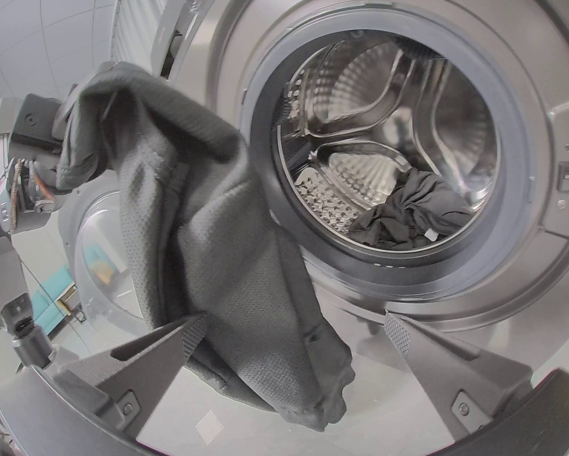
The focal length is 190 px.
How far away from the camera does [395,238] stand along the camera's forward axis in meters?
0.313

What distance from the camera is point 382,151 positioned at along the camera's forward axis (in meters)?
0.385

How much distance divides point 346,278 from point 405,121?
32.6 centimetres

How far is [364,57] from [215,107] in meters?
0.330

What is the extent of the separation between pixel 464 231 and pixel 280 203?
269 mm

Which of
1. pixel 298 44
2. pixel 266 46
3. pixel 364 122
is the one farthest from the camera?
pixel 364 122

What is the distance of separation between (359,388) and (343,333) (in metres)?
0.157

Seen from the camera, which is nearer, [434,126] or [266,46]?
[266,46]

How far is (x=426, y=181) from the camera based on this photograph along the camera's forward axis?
313mm

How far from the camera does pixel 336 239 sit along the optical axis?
33.4 cm

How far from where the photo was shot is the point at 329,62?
33.6 centimetres

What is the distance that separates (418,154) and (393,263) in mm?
239

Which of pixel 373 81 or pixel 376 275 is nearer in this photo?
pixel 376 275

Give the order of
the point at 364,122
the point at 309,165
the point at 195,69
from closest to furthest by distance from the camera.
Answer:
the point at 195,69, the point at 364,122, the point at 309,165

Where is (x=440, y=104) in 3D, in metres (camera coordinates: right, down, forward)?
(0.293, -0.230, 0.249)

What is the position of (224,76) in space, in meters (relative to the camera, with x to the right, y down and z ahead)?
(-0.077, -0.187, 0.192)

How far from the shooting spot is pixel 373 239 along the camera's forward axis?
11.60 inches

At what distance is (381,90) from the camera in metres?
0.304

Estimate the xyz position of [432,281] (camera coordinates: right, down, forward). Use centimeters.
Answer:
(16.5, 6.2, 17.6)

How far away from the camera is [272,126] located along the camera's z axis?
0.254 m

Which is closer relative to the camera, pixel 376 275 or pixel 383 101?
pixel 376 275

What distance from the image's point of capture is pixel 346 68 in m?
0.331

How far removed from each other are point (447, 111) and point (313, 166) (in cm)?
36.3
